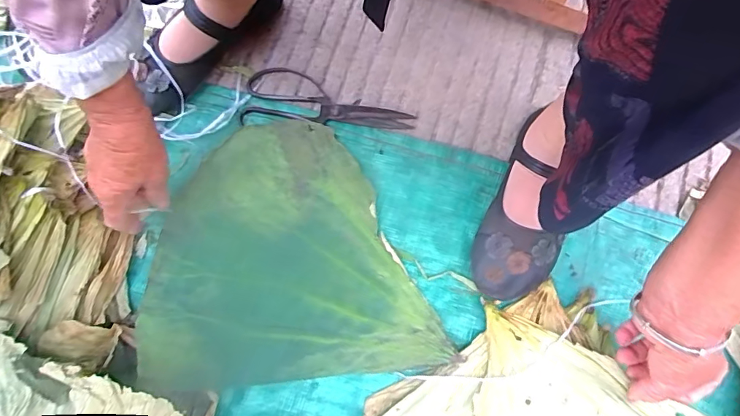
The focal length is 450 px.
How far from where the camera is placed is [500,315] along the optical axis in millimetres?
461

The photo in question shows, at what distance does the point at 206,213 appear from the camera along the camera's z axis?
0.501 m

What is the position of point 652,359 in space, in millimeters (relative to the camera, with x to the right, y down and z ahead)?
(229, 123, 362)

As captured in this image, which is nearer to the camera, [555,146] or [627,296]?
[555,146]

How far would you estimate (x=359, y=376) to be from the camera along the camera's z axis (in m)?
0.466

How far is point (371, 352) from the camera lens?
1.545ft

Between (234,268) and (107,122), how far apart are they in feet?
0.622

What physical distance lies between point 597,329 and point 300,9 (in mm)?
517

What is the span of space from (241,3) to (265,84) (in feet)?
0.304

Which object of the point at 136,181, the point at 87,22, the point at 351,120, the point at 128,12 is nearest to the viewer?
the point at 87,22

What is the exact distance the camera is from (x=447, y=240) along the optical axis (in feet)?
1.642

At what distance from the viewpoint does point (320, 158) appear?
1.670ft

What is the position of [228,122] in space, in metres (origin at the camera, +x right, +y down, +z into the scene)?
(-0.168, -0.102, 0.531)

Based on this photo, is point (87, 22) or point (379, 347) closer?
point (87, 22)

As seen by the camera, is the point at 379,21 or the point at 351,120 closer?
the point at 379,21

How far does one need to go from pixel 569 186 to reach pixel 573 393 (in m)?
0.243

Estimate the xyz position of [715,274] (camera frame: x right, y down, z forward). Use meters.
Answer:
(0.238, 0.045, 0.306)

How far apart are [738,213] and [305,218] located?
37.6 cm

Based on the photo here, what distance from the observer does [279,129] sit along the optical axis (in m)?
0.523

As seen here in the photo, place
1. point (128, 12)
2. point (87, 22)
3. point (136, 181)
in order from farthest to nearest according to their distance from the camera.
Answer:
point (136, 181), point (128, 12), point (87, 22)

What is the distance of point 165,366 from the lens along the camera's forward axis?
17.00 inches

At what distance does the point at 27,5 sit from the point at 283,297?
32.3 cm

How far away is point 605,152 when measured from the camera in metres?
0.268
